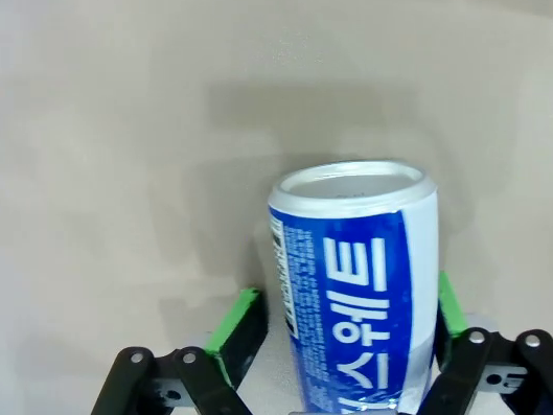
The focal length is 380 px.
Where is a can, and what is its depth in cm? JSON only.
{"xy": [354, 224], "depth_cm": 8.9}
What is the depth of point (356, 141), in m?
0.131
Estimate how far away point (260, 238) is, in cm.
14.1
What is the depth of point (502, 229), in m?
0.135
